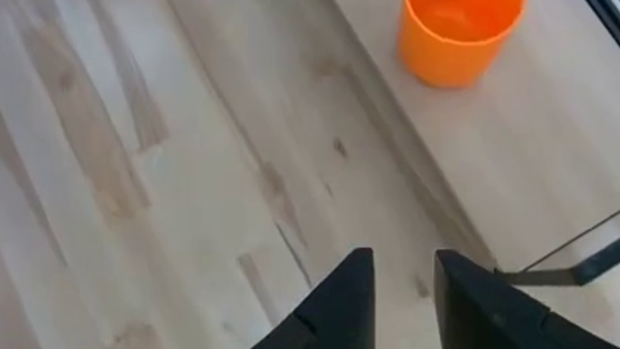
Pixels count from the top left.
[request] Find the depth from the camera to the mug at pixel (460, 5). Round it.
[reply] 40 cm
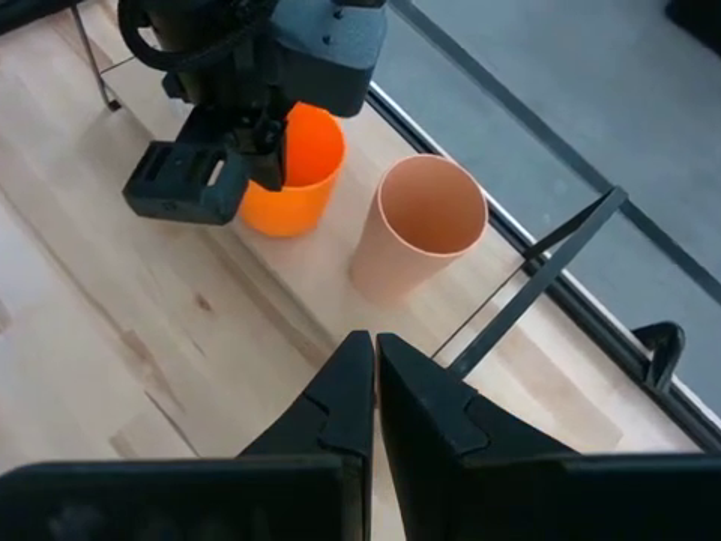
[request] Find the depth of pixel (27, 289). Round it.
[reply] 41 cm
